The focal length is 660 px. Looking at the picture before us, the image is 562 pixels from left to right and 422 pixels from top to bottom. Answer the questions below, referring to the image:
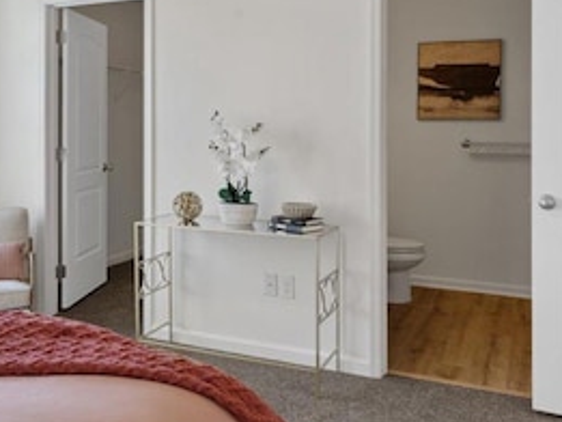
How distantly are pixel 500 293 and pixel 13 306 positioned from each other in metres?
3.33

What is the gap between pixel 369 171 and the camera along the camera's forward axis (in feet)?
10.7

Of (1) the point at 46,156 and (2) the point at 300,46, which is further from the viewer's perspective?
(1) the point at 46,156

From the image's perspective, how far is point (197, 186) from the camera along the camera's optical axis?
12.0 feet

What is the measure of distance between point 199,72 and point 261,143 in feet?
1.78

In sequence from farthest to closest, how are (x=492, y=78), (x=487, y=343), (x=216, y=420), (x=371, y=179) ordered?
(x=492, y=78)
(x=487, y=343)
(x=371, y=179)
(x=216, y=420)

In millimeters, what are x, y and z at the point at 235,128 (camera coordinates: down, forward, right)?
(-451, 3502, -247)

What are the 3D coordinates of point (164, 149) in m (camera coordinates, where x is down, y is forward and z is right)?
(-0.36, 3.71, -0.67)

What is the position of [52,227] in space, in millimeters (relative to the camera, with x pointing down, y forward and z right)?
(95, 4202, -1472)

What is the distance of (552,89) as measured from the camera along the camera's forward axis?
2.84 m

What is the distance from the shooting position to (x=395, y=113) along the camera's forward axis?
202 inches

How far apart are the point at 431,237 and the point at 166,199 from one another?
2.28 meters

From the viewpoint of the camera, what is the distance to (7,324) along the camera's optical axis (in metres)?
1.83

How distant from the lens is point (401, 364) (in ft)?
11.8

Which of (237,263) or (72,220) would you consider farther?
(72,220)

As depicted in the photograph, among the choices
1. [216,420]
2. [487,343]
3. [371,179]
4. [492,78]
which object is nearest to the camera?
[216,420]

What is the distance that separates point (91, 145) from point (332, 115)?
6.72 feet

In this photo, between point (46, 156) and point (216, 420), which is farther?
point (46, 156)

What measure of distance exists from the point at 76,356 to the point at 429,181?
3907 mm

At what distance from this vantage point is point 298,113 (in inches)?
132

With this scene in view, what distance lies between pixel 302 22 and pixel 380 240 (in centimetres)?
115

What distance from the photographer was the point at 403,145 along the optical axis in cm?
514

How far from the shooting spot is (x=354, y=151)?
3280 millimetres
